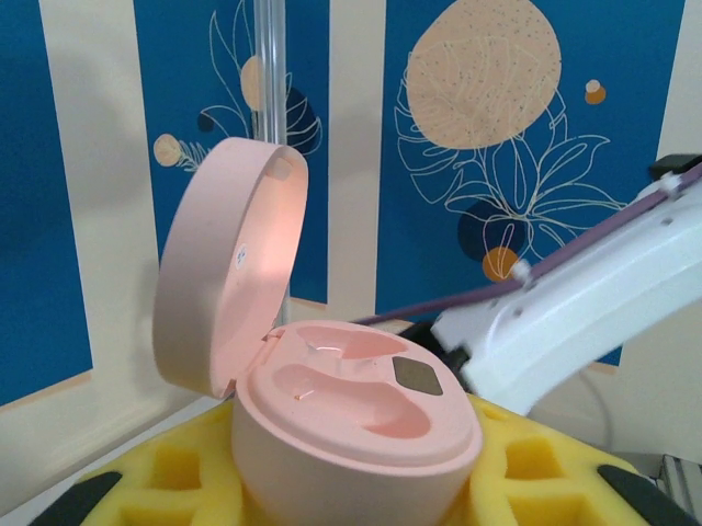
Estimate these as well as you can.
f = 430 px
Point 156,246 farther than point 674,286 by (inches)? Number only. 18.1
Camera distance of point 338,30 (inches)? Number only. 30.6
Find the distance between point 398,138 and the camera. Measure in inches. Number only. 30.1
